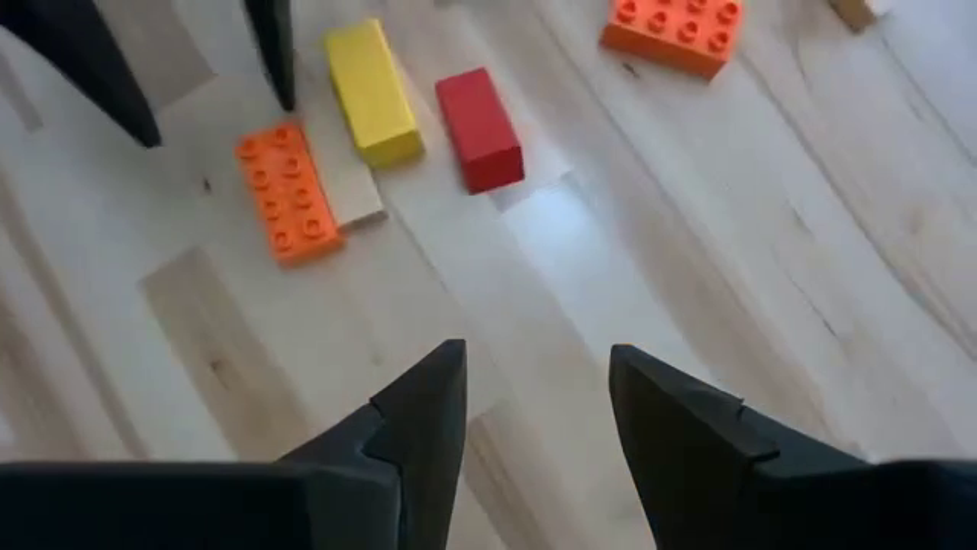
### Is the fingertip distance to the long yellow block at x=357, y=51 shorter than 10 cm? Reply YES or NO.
NO

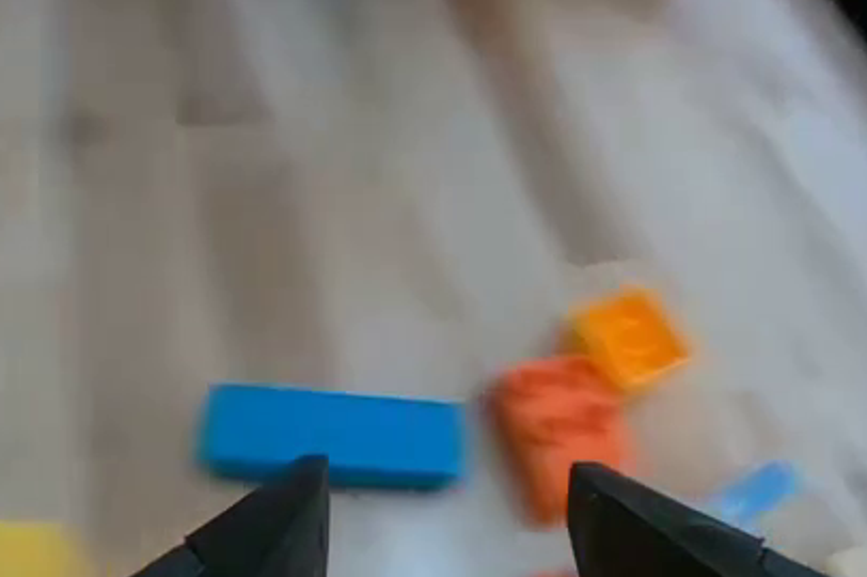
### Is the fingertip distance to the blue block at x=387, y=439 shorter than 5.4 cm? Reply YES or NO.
NO

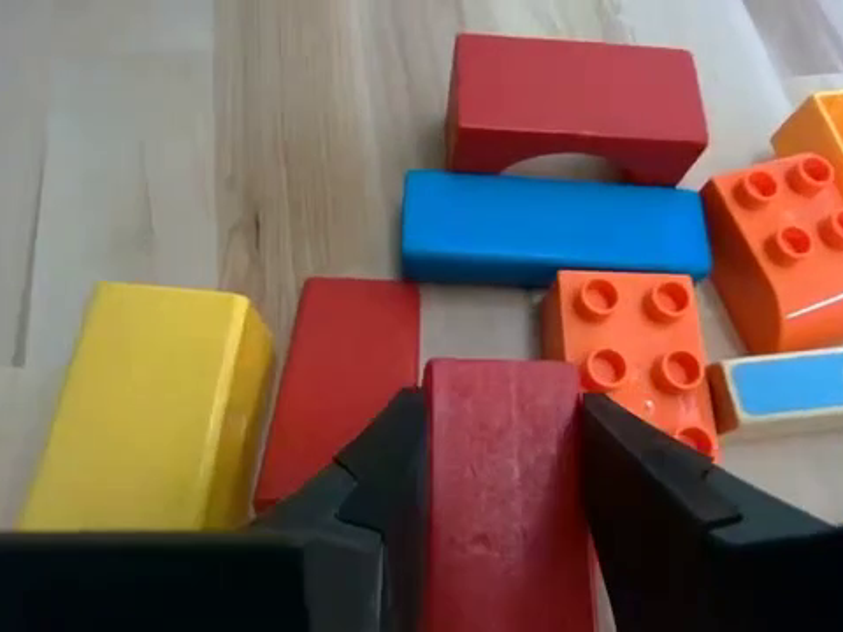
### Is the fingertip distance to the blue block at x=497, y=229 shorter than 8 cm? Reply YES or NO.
YES

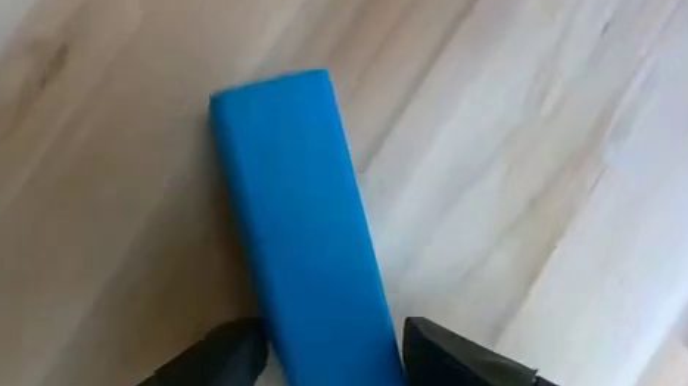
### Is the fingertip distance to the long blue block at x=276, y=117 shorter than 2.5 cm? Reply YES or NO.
NO

